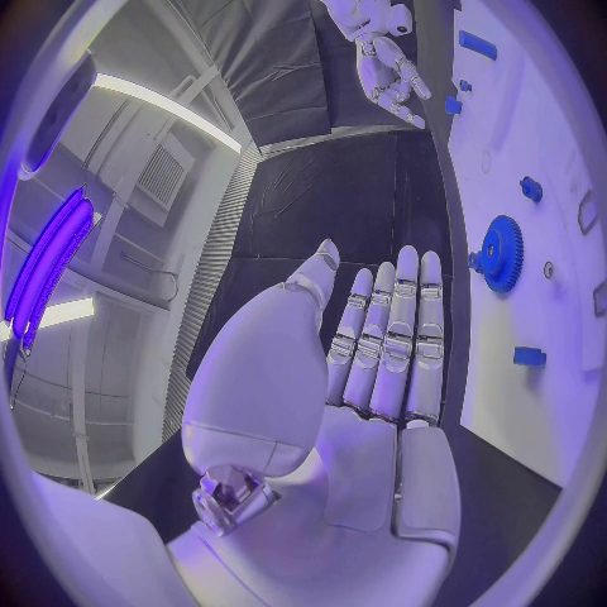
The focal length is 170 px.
> how about pixel (215, 309), is it farther than 2m from the camera
No.
> Could you estimate how far pixel (248, 204) is from the camera?
1.135m.
> From the camera's point of view, how much farther is pixel (187, 261) than pixel (404, 210)?
0.729m.
